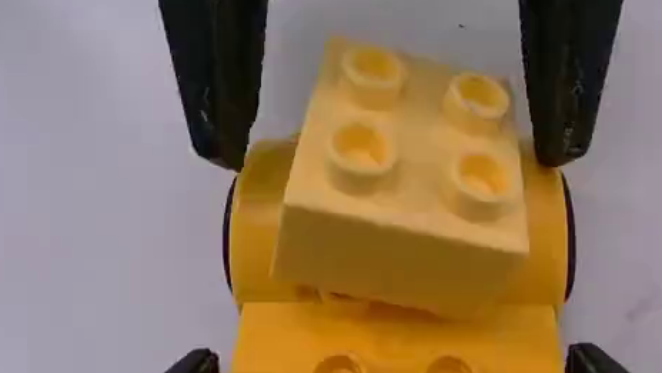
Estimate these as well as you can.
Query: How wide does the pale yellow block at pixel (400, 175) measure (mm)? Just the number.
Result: 33
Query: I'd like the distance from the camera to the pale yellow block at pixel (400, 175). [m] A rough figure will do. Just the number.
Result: 0.08
